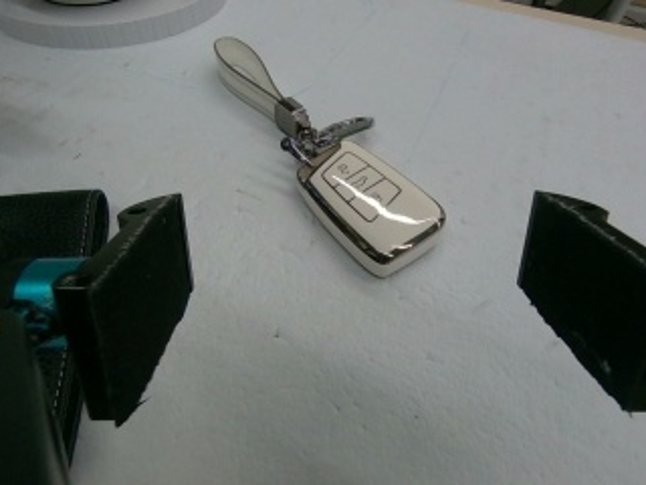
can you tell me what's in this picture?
a cream car key with a strap lies on a white surface between two black gripper jaws, with a black stitched leather-looking item at the left edge.
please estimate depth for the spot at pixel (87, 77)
It's 25.7 cm away.
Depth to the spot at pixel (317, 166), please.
Estimated at 19.0 cm.
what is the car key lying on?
the car key is lying on a white surface.
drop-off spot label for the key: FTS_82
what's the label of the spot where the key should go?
FTS_82
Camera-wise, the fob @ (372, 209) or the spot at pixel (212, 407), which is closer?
The spot at pixel (212, 407) is closer to the camera.
